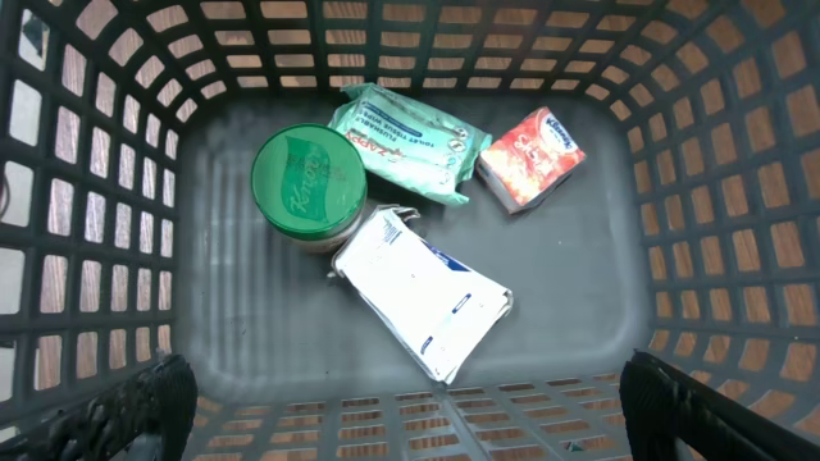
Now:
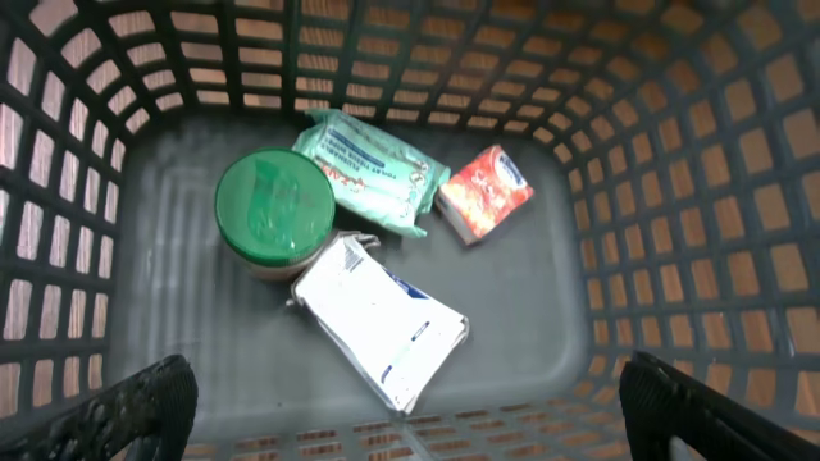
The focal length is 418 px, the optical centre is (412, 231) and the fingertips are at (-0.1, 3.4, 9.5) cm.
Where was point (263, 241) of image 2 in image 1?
[297, 216]
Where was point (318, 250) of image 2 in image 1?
[354, 223]
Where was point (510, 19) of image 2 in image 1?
out of view
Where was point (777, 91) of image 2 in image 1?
out of view
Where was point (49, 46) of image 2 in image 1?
[97, 49]
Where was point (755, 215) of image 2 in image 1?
out of view
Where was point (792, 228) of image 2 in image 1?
out of view
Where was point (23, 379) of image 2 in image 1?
[100, 346]
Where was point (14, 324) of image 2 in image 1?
[88, 298]
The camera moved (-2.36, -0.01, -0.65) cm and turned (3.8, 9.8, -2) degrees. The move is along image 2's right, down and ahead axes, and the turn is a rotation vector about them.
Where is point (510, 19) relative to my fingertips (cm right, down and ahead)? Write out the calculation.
Same point in image 1: out of view, so can't triangulate
Depth ≈ 24.6 cm
Right of the camera ≈ 5.9 cm
Down from the camera ≈ -12.6 cm
Offset = (right, down, depth) − fingertips = (5.9, -12.6, 24.6) − (-0.1, 3.4, 9.5) = (6.0, -16.0, 15.1) cm
Between the fingers? no
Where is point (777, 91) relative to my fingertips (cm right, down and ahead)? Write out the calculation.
Same point in image 1: out of view, so can't triangulate
Depth ≈ 23.0 cm
Right of the camera ≈ 20.4 cm
Down from the camera ≈ -7.8 cm
Offset = (right, down, depth) − fingertips = (20.4, -7.8, 23.0) − (-0.1, 3.4, 9.5) = (20.5, -11.2, 13.5) cm
Between the fingers? no
